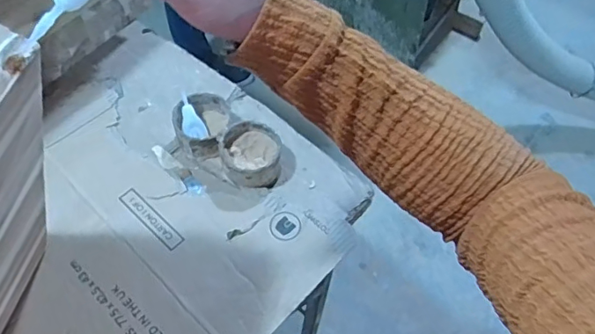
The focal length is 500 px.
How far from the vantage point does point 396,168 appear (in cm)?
33.7

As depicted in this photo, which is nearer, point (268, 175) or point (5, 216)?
point (5, 216)

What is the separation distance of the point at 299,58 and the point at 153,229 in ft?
1.376

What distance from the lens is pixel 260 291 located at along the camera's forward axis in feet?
2.001

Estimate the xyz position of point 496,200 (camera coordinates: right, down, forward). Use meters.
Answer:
(0.129, 0.022, 0.325)

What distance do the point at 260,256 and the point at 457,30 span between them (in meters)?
1.678

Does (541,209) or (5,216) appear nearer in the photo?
(541,209)

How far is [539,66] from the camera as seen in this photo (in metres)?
1.540

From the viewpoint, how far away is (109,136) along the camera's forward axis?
72.1 cm

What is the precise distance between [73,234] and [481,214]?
1.682 feet

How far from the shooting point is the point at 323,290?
1031mm

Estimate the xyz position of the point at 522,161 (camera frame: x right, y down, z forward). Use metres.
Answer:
(0.149, -0.004, 0.331)

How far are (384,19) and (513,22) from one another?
0.446 m

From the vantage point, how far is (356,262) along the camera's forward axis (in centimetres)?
150.5

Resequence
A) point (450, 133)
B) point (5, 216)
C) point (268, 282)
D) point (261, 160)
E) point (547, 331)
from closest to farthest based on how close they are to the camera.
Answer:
1. point (547, 331)
2. point (450, 133)
3. point (5, 216)
4. point (268, 282)
5. point (261, 160)

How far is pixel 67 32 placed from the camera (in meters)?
0.760

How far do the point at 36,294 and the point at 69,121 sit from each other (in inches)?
10.11

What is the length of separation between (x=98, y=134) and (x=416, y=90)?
1.778 ft

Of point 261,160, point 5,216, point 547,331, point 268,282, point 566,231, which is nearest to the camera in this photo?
point 547,331

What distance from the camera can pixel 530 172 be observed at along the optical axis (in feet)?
1.080

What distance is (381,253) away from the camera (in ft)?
4.950

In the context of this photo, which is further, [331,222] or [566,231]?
[331,222]

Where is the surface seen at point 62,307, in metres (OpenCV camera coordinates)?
(-0.276, 0.165, 0.589)
